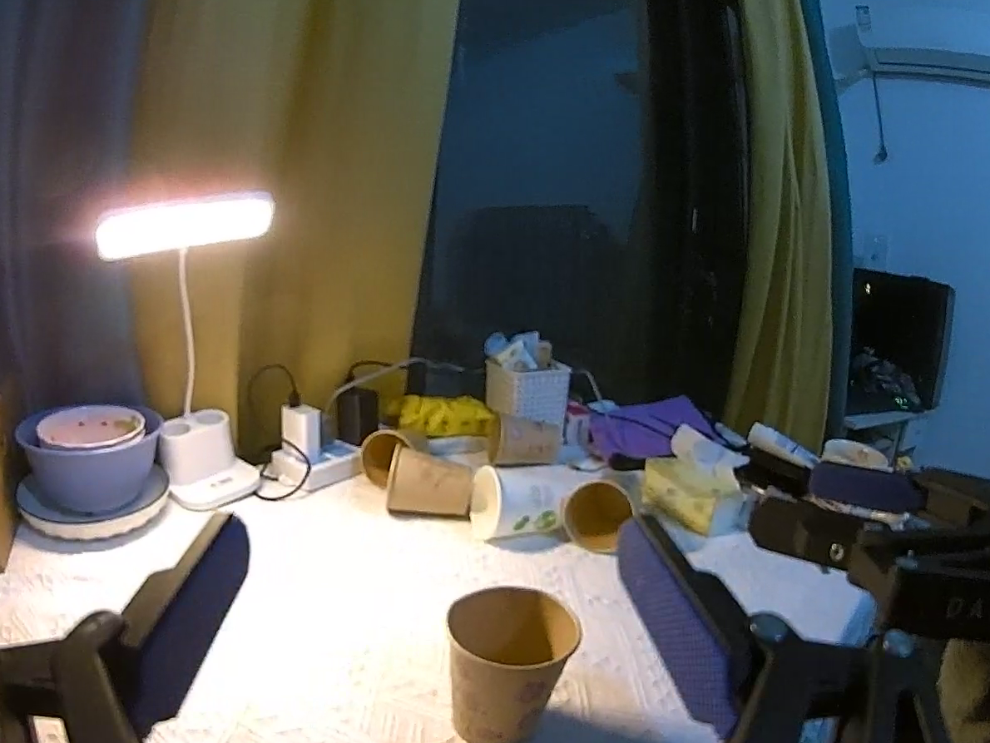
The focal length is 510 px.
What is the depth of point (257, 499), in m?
0.532
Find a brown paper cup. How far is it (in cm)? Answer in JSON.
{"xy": [421, 482], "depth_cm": 50.6}
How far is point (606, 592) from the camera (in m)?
0.397
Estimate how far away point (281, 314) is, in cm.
60.0
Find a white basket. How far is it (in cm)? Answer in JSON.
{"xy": [537, 396], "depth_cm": 70.4}
